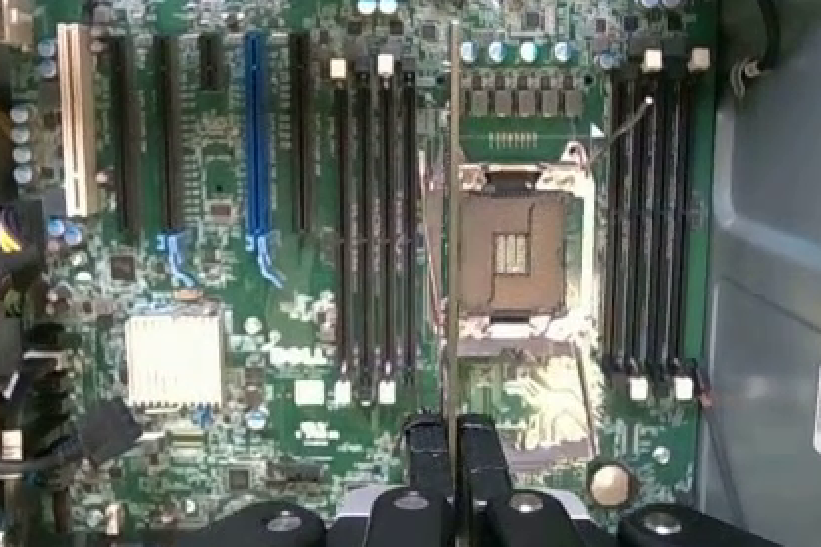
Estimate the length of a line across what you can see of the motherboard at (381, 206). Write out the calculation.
Physical span ≈ 30.5 cm
Edges: (44, 214), (704, 199)
Span in pixels = √((704 − 44)² + (214 − 199)²) = 660 px
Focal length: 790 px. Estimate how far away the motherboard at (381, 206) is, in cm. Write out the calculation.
Distance = focal length × physical span ÷ span in pixels = 790 × 30.5 ÷ 660 = 36.5 cm
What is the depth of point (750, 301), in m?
0.319
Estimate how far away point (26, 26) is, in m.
0.348
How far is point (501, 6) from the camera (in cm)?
34.9
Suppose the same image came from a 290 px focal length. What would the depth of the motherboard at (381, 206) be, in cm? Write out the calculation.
Distance = focal length × physical span ÷ span in pixels = 290 × 30.5 ÷ 660 = 13.4 cm
